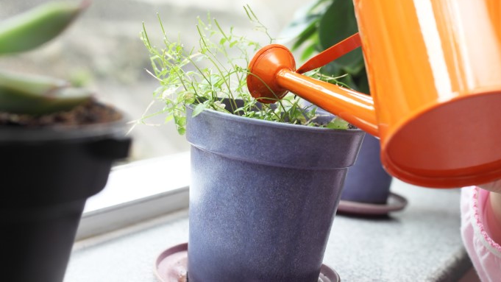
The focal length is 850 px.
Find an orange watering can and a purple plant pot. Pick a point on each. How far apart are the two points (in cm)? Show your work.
Orange watering can: pixel (441, 57), depth: about 45.5 cm
Purple plant pot: pixel (368, 176), depth: about 88.7 cm
Offset across the image: about 11.7 cm
Depth offset = 88.7 - 45.5 = 43.2 cm
Straight-line distance = sqrt(offset across the image^2 + depth offset^2) = sqrt(11.7^2 + 43.2^2) = 44.8 cm
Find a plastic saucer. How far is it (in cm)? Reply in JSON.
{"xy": [373, 208], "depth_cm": 87.3}
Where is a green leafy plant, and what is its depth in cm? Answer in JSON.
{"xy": [218, 76], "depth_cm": 61.3}
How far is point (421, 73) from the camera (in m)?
0.46
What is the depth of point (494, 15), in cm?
45.6
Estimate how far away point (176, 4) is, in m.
0.88
